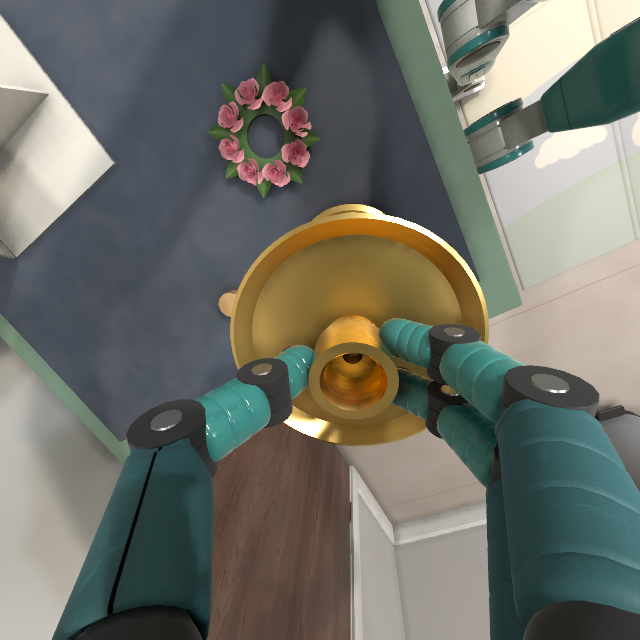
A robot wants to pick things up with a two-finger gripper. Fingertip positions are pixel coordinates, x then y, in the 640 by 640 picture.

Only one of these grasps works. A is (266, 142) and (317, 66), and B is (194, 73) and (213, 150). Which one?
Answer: A

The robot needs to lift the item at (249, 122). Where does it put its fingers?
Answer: [[241, 56], [262, 135]]

